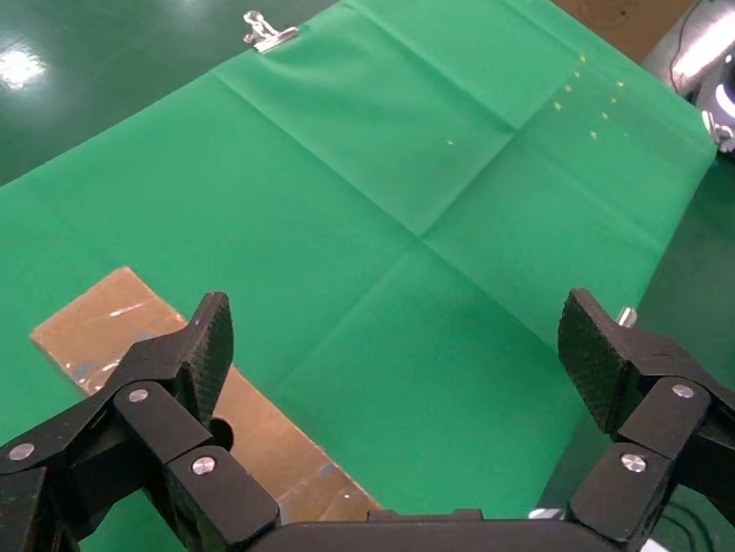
Which is farther away in this picture, the spot at pixel <0, 331> or the spot at pixel <298, 118>?
the spot at pixel <298, 118>
Could you estimate how far the spot at pixel <541, 250> is from the camera?
approximately 65.1 centimeters
The spot at pixel <485, 259> is less than 35 centimeters from camera, true? Reply YES or NO.
NO
Assess if the spot at pixel <555, 305> is at a larger distance from the camera than the spot at pixel <672, 298>. Reply YES or NO.
NO
So how far away from us is the spot at pixel <429, 47> in this picture?
approximately 77.4 centimeters
Taking depth into account, what's the distance between the spot at pixel <672, 298> and the spot at pixel <541, 250>?
approximately 117.9 centimeters
Distance, the spot at pixel <555, 305> to the spot at pixel <429, 47>?
approximately 43.2 centimeters
Taking depth into account, what's the distance between the spot at pixel <485, 259> and the spot at pixel <298, 118>?
approximately 29.1 centimeters
